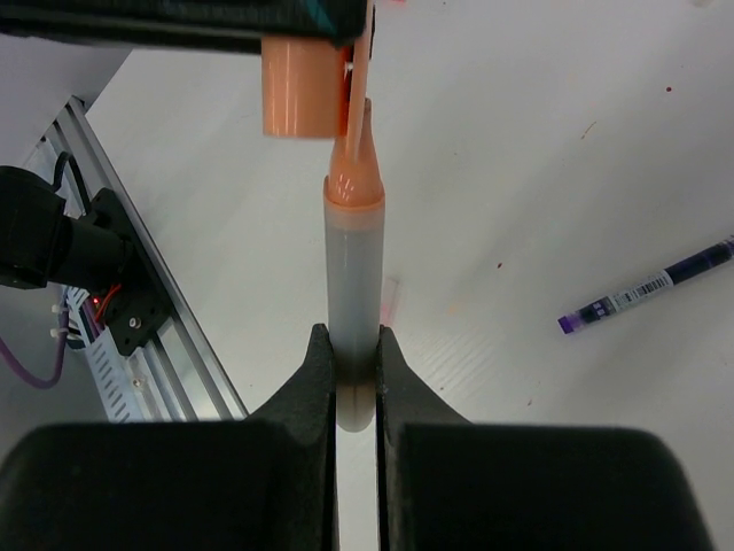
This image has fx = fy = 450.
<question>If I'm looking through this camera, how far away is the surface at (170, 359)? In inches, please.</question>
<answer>15.5</answer>
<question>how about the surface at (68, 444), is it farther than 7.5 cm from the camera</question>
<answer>no</answer>
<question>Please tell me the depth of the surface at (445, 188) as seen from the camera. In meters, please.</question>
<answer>0.306</answer>
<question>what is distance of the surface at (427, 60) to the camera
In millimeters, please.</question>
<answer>339</answer>
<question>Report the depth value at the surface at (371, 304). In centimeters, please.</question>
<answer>11.4</answer>
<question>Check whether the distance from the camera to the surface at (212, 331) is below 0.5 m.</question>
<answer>yes</answer>
